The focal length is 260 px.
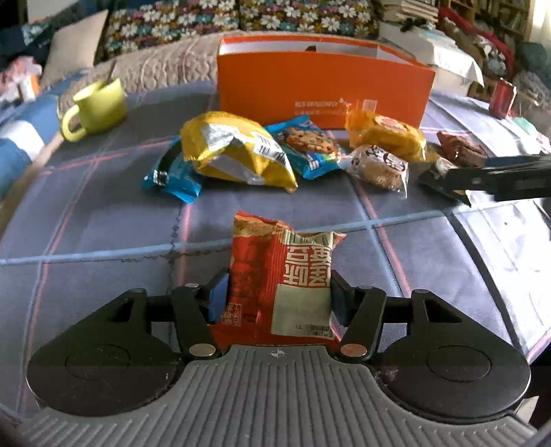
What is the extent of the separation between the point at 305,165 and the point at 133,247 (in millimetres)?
168

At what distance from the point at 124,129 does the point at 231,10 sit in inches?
44.02

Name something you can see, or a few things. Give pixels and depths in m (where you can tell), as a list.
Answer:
- checked tablecloth [103,220]: 0.204 m
- green mug [98,105]: 0.295 m
- yellow bag [234,151]: 0.198 m
- open orange box [320,86]: 0.268 m
- red can [501,98]

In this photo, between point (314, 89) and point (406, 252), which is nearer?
point (406, 252)

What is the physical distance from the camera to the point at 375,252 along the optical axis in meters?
0.191

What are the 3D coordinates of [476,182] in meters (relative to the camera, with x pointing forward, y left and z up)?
(0.160, -0.154, 0.026)

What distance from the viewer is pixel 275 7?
99.8cm

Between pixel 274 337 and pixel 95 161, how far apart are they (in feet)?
1.037

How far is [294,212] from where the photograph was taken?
0.218m

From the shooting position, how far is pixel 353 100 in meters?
0.286

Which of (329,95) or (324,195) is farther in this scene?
(329,95)

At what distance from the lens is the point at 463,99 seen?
1.722 feet

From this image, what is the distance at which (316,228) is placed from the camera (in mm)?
206

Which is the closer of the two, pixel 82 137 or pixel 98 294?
pixel 98 294

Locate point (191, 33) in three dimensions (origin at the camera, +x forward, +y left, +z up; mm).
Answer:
(949, 430, 876)

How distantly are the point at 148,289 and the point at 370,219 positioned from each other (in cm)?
18.6

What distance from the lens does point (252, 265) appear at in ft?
0.461

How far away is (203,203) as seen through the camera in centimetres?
22.2
